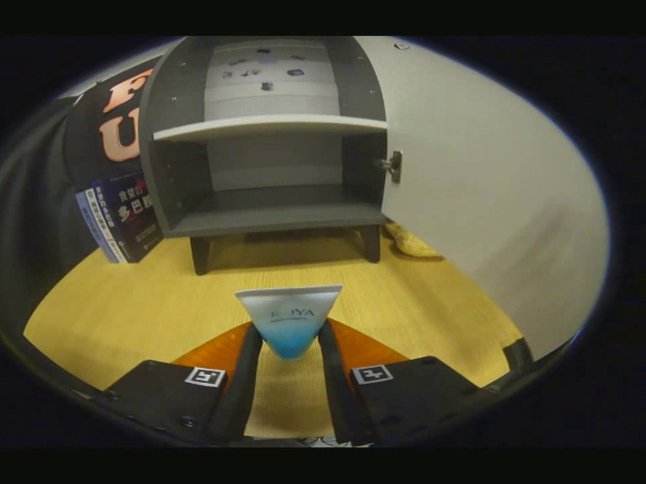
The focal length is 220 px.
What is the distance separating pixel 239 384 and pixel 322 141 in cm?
81.6

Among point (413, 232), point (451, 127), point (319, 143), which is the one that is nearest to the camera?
point (451, 127)

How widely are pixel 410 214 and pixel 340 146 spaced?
19.80 inches

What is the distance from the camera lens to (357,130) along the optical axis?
482mm

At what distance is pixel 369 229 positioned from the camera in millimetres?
536

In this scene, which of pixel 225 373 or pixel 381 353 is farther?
pixel 381 353

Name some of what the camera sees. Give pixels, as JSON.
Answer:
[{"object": "tube", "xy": [289, 320]}, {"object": "cabinet", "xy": [271, 161]}]

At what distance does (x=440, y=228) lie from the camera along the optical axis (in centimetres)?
31.8

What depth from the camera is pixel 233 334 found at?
0.392 feet

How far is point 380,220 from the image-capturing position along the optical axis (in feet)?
1.60

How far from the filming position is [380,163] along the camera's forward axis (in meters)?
0.48

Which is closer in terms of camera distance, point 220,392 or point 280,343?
point 220,392

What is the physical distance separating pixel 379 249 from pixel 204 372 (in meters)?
0.51

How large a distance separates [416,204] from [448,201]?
0.09 m

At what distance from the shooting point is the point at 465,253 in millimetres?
266

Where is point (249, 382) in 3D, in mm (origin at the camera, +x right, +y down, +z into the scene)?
(-30, 71, 74)

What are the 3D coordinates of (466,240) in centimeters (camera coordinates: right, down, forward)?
(20.4, -0.4, 26.4)

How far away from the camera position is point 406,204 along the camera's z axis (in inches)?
15.89
